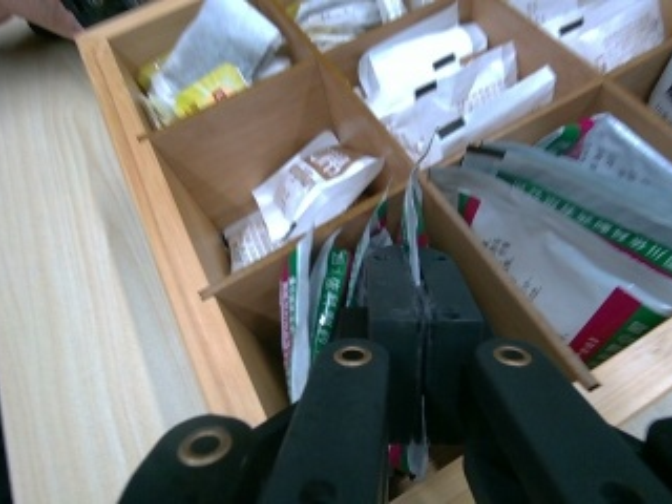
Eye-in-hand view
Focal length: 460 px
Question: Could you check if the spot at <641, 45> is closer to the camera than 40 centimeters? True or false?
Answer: True

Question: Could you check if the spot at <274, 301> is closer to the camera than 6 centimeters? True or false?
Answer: False

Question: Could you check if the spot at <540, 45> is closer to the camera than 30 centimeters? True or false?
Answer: True

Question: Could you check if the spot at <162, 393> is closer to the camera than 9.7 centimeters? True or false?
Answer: False

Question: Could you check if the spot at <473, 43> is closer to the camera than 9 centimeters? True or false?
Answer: False

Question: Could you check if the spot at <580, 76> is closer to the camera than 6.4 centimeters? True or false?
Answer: False

